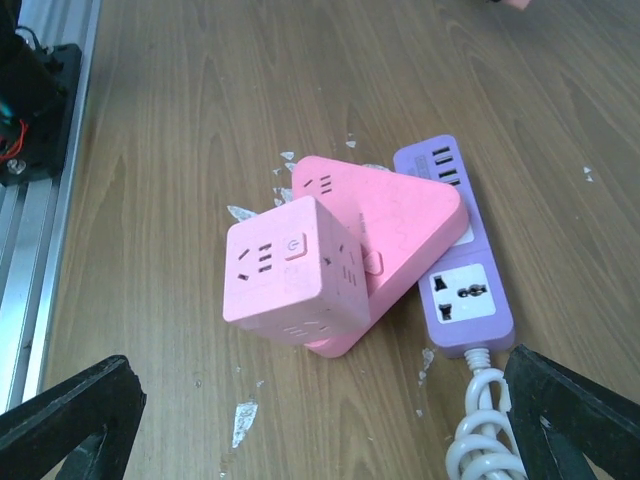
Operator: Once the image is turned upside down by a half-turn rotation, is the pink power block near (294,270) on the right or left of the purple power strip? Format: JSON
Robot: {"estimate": "right"}
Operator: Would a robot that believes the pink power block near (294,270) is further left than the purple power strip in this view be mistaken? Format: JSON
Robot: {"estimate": "no"}
